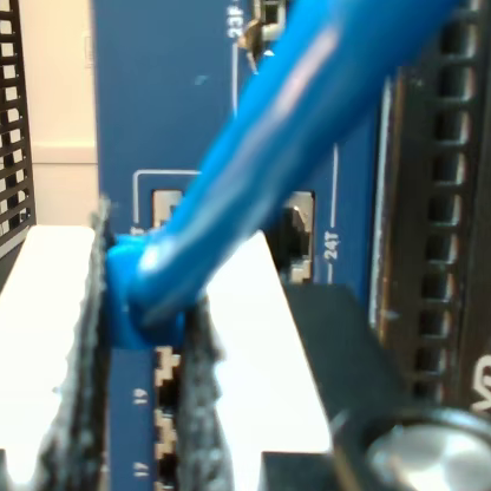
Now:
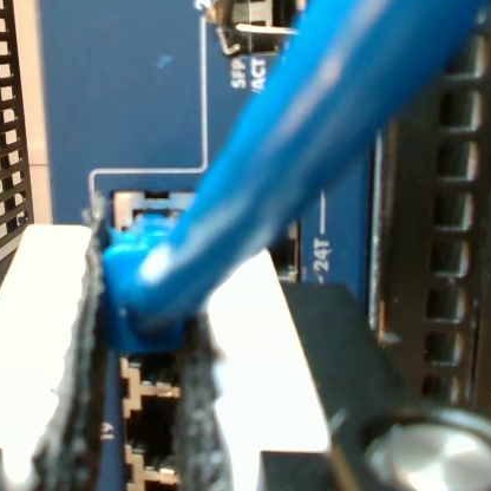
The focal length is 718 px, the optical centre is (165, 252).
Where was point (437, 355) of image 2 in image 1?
[428, 330]
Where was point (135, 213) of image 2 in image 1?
[172, 209]
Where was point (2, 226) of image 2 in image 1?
[5, 222]
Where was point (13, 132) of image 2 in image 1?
[17, 131]
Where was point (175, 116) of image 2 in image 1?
[208, 125]
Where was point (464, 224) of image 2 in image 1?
[453, 220]
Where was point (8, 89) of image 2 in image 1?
[13, 89]
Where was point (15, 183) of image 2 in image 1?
[19, 181]
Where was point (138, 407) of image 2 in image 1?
[169, 377]
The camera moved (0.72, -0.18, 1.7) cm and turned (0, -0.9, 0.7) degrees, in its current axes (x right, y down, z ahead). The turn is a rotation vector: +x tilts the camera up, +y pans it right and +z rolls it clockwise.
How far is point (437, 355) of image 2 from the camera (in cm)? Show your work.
In image 1: (428, 330)
Lens distortion: small
Corrected for the turn = (428, 330) rotated by (0, 0.9, -0.7) degrees = (442, 327)
Parallax in y = 327 - 355 = -28 px
Pixels from centre = 327 - 252 = 75 px
Depth = (focal length · move down - pixels from centre · move ahead) / parallax = (718 · (-0.18) - 75 · 1.7) / (-28) = (-129.24 - 127.5) / (-28) = -256.74 / (-28) = 9.2 cm
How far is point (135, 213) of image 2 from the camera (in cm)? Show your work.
In image 1: (172, 209)
Lens distortion: small
Corrected for the turn = (172, 209) rotated by (0, 0.9, -0.7) degrees = (183, 209)
Parallax in x = 183 - 135 = 48 px
Pixels from centre = 183 - 165 = 18 px
Depth = (focal length · move right - pixels from centre · move ahead) / parallax = (718 · 0.72 - 18 · 1.7) / 48 = (516.96 - 30.6) / 48 = 486.36 / 48 = 10.1 cm
